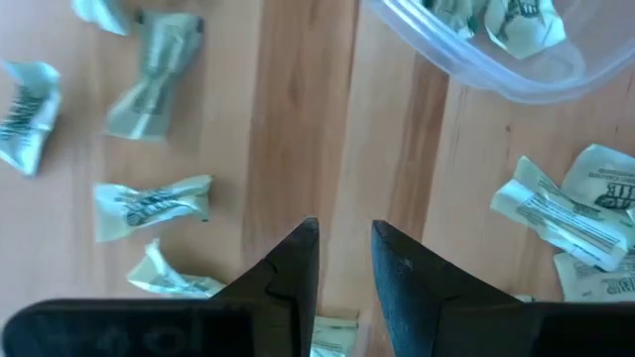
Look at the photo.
How far does point (121,59) lie from the point of view of this shot?
Options: 0.084 metres | 0.149 metres
Answer:
0.149 metres
Tell me how far into the scene point (152,162) sits, measured from the camera.
Options: 0.155 metres | 0.094 metres | 0.034 metres | 0.057 metres
Answer:
0.155 metres
What's the spatial distance between point (152,162) and point (136,260)?
Options: 0.051 metres | 0.035 metres | 0.017 metres | 0.024 metres
Answer:
0.051 metres
